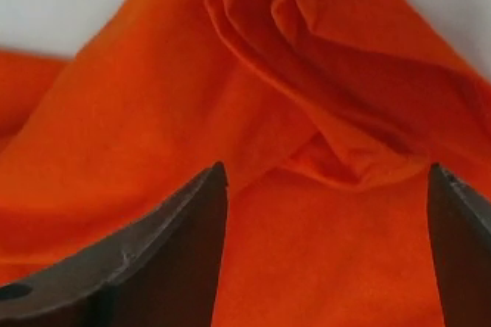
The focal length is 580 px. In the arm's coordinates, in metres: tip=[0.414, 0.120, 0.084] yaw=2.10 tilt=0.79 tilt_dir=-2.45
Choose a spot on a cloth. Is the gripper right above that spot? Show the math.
Cloth: at (307, 100)
Where the gripper would land: (353, 146)
Offset right in the image ≈ -0.015 m
Offset up in the image ≈ 0.017 m
Image right, in the arm's axes = (cos(yaw), sin(yaw)) = (cos(2.10), sin(2.10)) = (-0.505, 0.863)
Image up, in the arm's axes = (-sin(yaw), cos(yaw)) = (-0.863, -0.505)
Move = offset right × image right + offset up × image up = -0.015 × (-0.505, 0.863) + 0.017 × (-0.863, -0.505) = (-0.007, -0.022) m
Goal = tip + move = (0.414, 0.120) + (-0.007, -0.022) = (0.407, 0.098) m
Length of the move = √((-0.007)² + (-0.022)²) = 0.023 m
Lined up (within 0.02 m)? 0.023 ≥ 0.02, so no
